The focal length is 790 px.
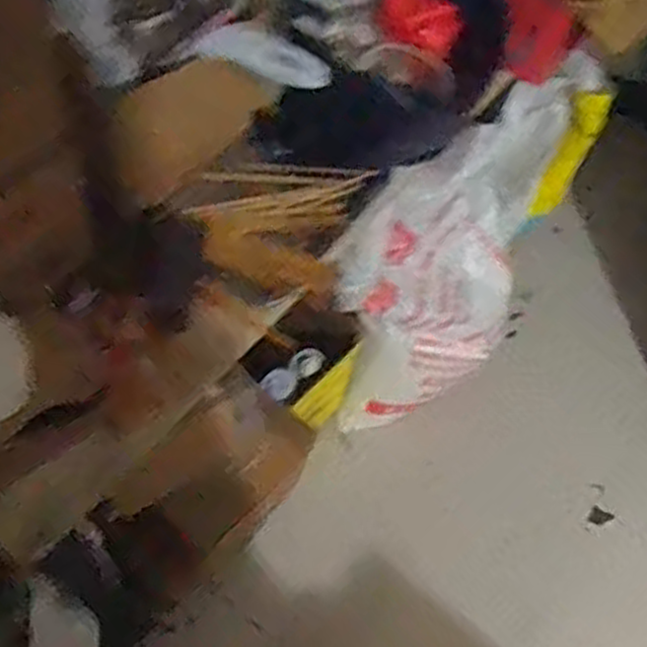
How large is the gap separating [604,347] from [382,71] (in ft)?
3.456

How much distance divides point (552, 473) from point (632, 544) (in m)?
0.211

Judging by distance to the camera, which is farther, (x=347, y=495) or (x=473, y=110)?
(x=347, y=495)

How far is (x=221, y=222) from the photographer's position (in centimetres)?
104.2

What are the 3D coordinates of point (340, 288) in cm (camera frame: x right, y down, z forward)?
(2.9, -6.0, 132.9)

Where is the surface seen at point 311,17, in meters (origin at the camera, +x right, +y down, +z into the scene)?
(-0.017, -0.431, 1.079)

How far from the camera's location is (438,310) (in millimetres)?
1489

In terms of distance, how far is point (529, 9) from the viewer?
1117 mm

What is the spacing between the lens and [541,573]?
170.5 cm

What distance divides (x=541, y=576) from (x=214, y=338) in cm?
108.0

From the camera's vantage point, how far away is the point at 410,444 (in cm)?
191.6

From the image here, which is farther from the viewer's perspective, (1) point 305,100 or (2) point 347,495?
(2) point 347,495

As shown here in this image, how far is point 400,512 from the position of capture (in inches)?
72.53

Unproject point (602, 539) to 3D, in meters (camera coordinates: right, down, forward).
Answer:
(0.594, 0.459, 1.728)

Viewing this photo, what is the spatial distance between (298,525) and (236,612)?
0.991ft

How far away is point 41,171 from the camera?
0.810 metres

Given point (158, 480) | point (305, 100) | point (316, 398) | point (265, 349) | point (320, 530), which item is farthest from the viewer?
point (320, 530)

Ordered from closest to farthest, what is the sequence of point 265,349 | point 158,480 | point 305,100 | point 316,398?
point 305,100 < point 158,480 < point 265,349 < point 316,398

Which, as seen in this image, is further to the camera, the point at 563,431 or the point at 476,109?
the point at 563,431

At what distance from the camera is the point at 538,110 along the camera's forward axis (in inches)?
58.11

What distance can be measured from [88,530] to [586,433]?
1.131m

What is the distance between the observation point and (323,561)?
1787 millimetres

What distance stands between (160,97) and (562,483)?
1.294 m
